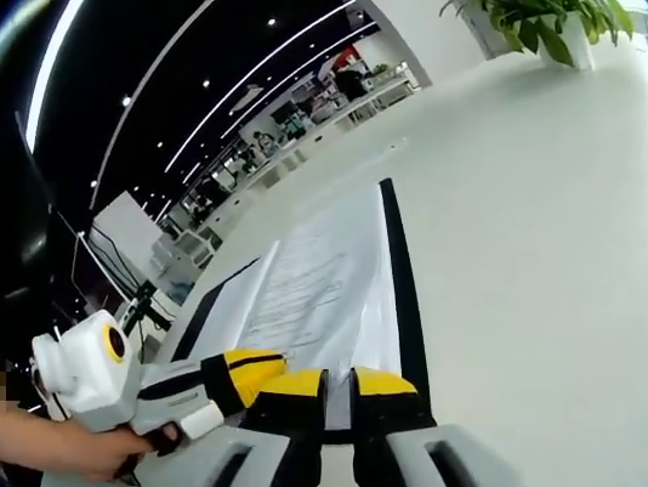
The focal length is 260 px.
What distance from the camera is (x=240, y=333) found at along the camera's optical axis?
27.5cm

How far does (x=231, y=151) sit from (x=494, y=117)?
605.6 cm

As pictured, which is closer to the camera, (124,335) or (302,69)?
(124,335)

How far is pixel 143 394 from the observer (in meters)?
0.134

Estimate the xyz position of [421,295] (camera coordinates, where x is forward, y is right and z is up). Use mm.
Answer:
(165, 67, -36)

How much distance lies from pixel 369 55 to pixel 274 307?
22.168 ft

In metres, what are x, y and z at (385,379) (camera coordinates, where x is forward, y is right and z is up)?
(0.092, 0.025, -0.055)

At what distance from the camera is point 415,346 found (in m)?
0.137

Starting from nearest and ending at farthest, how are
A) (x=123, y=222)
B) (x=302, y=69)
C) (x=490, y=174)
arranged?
(x=490, y=174) < (x=123, y=222) < (x=302, y=69)

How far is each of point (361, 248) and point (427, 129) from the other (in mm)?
326

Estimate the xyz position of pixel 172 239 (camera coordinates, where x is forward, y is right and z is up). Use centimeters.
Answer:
(342.3, -230.0, 8.4)

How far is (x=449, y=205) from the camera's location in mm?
217

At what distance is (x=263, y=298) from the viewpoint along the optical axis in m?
0.301

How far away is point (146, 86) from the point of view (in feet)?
7.347

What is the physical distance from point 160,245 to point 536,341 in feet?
13.536

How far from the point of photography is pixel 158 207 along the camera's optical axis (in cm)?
483.3

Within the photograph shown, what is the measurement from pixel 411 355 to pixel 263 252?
385 millimetres

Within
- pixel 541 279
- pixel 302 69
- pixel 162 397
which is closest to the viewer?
pixel 541 279

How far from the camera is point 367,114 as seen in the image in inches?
156.75

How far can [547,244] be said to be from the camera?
117 millimetres

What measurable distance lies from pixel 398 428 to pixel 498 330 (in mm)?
87

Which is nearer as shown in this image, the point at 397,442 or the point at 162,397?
the point at 397,442

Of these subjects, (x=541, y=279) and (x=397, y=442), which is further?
(x=541, y=279)
